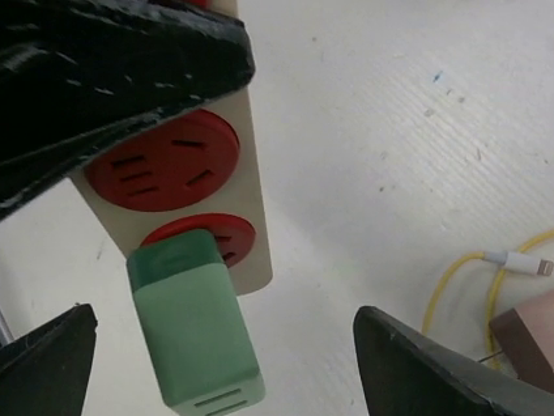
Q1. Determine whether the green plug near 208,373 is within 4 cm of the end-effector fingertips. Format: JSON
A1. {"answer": true}

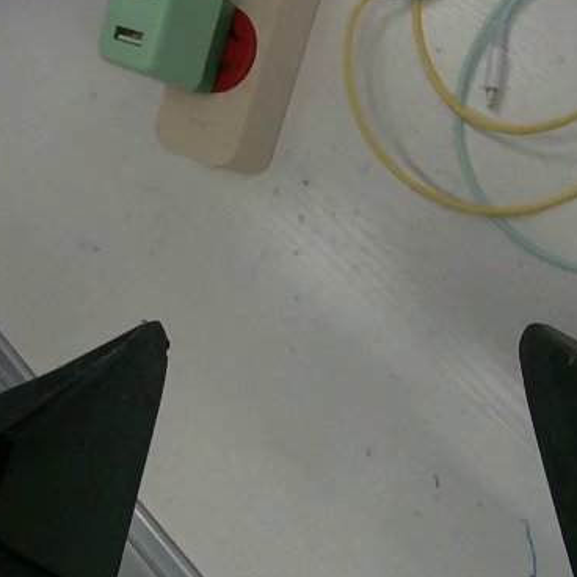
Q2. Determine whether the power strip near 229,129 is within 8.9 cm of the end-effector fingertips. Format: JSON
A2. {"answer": false}

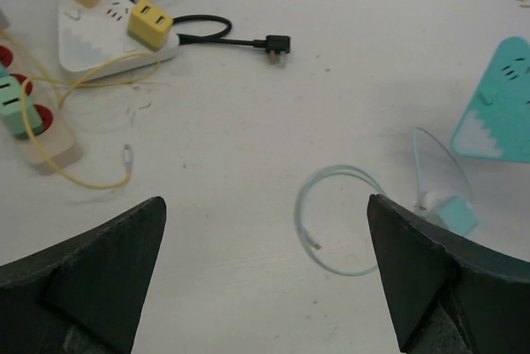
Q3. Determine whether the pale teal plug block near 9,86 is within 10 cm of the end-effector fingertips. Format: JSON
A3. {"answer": false}

